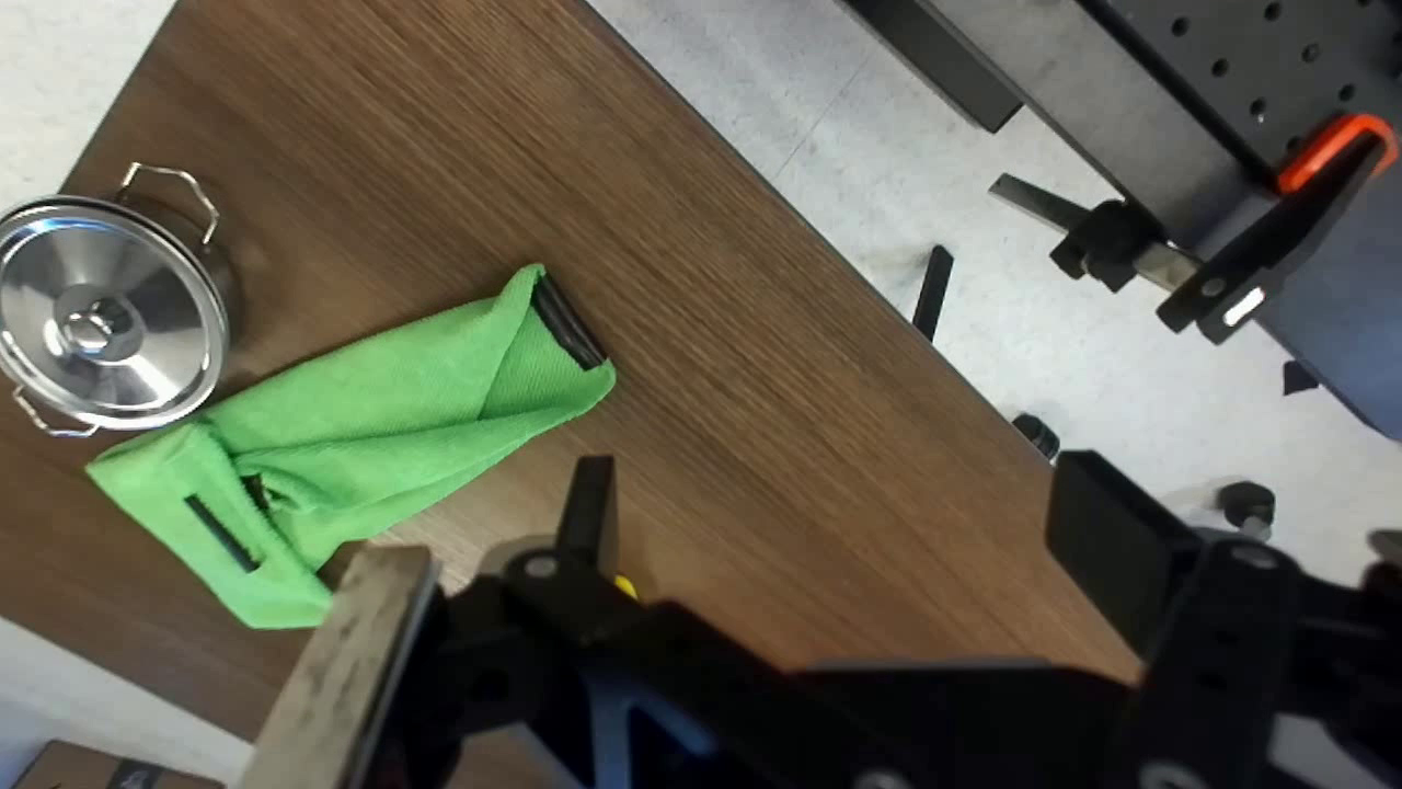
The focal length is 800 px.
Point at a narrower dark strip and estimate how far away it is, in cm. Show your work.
Location: (221, 533)
Endpoints: (187, 496), (253, 570)
Apparent span = sqrt((253 - 187)^2 + (570 - 496)^2) = 99 px
Actual span ≈ 4.8 cm
Depth = focal length * actual span / apparent span = 800 * 4.8 / 99 = 38.8 cm
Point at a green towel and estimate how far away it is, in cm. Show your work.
Location: (351, 407)
Endpoints: (175, 554), (607, 359)
Apparent span = sqrt((607 - 175)^2 + (554 - 359)^2) = 474 px
Actual span ≈ 23.8 cm
Depth = focal length * actual span / apparent span = 800 * 23.8 / 474 = 40.2 cm
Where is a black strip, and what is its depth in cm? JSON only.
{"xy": [569, 324], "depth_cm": 36.9}
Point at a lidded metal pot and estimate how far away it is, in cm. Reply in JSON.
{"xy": [104, 319], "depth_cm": 32.8}
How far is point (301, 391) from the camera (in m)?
0.377
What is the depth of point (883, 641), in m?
0.468
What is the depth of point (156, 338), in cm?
33.7
